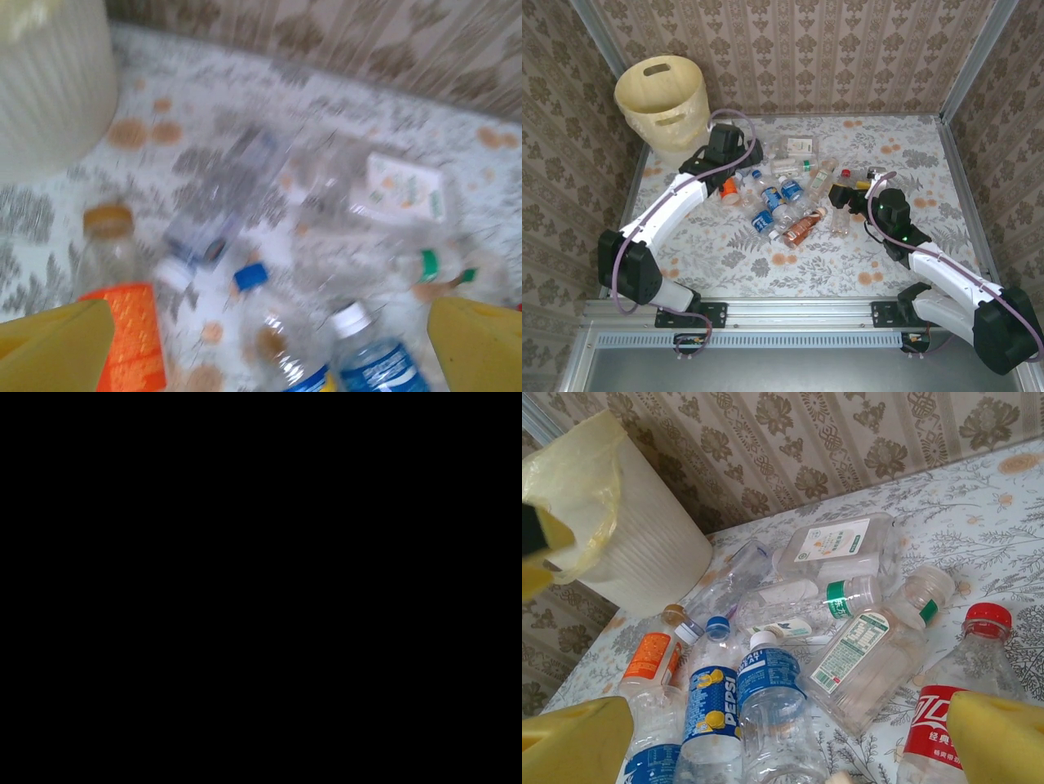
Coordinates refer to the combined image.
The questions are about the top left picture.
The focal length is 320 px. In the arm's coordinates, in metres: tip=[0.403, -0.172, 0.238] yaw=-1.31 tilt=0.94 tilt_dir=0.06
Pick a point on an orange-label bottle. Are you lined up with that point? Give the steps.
Orange-label bottle: at (127, 335)
Going straight down, the gripper lands at: (206, 339)
Error right in the picture ~ -0.059 m
Error up in the picture ~ 0.000 m
Picture right, in the arm's axes = (cos(yaw), sin(yaw)) = (cos(-1.31), sin(-1.31)) = (0.258, -0.966)
Picture up, in the arm's axes = (-sin(yaw), cos(yaw)) = (0.966, 0.258)
Move = error right * picture right + error up * picture up = -0.059 * (0.258, -0.966) + 0.000 * (0.966, 0.258) = (-0.015, 0.057) m
Target = tip + move = (0.403, -0.172) + (-0.015, 0.057) = (0.388, -0.115) m
Length of the move = sqrt((-0.015)**2 + 0.057**2) = 0.059 m
Lined up (within 0.02 m)? 0.059 >= 0.02, so no
